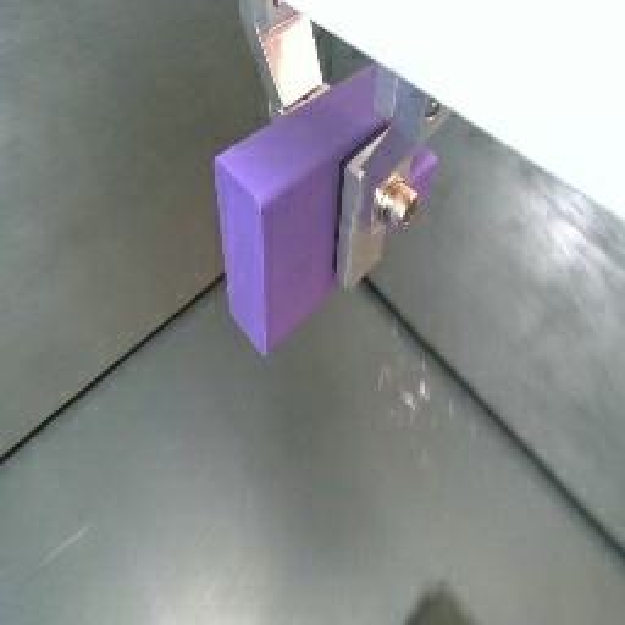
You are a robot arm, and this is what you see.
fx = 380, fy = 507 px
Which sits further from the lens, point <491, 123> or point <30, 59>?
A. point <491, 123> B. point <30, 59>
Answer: B
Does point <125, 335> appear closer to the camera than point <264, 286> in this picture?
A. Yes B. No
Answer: B
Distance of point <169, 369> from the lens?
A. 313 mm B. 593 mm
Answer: A
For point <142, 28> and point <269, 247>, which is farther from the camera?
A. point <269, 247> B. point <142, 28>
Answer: B
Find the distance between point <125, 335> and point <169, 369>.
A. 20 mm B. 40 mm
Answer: B
